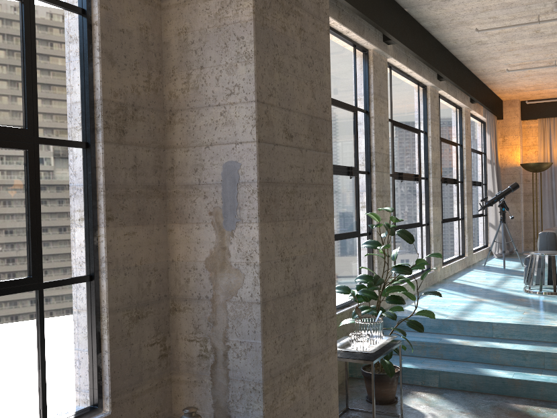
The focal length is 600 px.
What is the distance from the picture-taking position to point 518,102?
12204mm

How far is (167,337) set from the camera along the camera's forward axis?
3210 millimetres

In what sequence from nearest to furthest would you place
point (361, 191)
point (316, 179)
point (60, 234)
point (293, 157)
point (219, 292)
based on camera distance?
point (60, 234) → point (219, 292) → point (293, 157) → point (316, 179) → point (361, 191)

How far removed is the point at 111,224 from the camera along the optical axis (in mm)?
2874

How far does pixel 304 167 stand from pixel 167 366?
132 cm

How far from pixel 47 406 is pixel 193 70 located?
1.75 metres

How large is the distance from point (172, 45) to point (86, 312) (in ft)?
4.73

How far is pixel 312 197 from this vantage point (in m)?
3.47

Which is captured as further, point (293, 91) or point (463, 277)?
point (463, 277)

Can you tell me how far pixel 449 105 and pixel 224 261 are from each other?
7164 millimetres

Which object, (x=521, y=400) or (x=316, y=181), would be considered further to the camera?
(x=521, y=400)

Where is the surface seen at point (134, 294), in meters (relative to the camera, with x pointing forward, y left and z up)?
(3.00, 0.72, -0.43)

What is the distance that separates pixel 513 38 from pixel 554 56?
1.39m

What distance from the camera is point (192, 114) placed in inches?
124

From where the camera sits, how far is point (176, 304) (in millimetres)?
3215

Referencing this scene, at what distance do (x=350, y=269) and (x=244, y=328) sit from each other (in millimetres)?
2766

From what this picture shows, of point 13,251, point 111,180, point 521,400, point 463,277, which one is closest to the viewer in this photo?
point 13,251

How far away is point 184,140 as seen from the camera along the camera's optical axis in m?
3.17

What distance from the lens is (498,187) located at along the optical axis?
11797 millimetres

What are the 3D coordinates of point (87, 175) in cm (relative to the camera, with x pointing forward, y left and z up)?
(284, 90, 16)

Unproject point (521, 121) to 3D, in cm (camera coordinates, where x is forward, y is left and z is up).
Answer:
(1259, -522, 188)

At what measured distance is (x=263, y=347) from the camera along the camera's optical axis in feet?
9.73

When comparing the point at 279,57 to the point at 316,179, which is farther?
the point at 316,179
